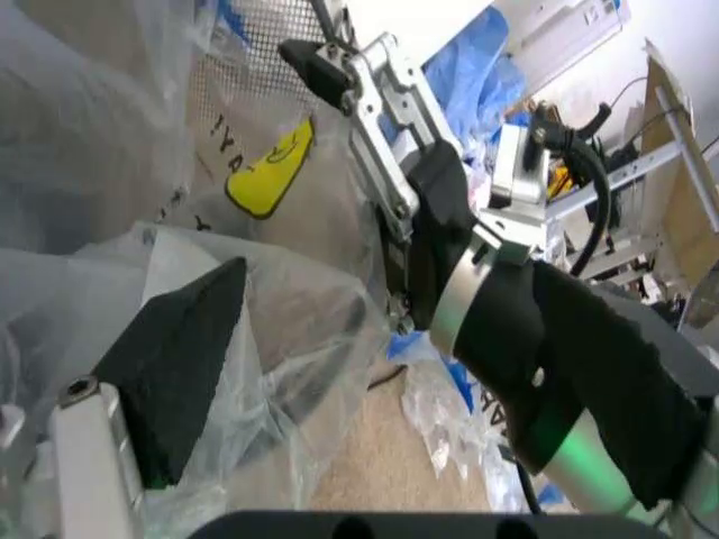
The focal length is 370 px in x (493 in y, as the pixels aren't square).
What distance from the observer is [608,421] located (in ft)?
0.29

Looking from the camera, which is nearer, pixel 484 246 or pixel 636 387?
pixel 636 387

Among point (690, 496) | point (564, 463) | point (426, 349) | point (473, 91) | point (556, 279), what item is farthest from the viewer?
point (473, 91)

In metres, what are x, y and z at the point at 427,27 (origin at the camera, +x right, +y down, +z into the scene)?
(0.119, -0.313, 0.617)

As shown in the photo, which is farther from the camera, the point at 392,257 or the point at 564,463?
the point at 392,257

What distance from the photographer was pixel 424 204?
0.523ft

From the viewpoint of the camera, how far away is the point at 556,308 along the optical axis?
110 millimetres

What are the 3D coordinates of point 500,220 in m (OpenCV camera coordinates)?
(0.068, -0.019, 0.172)

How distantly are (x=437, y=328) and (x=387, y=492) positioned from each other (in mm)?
463

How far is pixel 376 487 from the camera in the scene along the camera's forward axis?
557 millimetres

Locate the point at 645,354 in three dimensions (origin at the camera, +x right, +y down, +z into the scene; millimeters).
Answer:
(64, 13, 80)

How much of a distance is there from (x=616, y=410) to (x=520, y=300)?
0.221 ft

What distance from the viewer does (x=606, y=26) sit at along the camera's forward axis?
260.0 cm

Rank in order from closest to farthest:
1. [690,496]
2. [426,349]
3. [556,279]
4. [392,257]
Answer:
[690,496] → [556,279] → [392,257] → [426,349]

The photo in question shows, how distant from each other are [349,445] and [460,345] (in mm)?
427

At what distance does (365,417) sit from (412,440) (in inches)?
5.08

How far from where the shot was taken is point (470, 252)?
0.16m

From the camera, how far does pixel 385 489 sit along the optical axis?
57.2 centimetres

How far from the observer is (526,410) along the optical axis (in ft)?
0.48

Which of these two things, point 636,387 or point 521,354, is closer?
point 636,387

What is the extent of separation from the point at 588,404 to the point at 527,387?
0.05 metres

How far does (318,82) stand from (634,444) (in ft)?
0.52

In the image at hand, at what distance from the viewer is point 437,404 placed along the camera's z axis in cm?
66.1
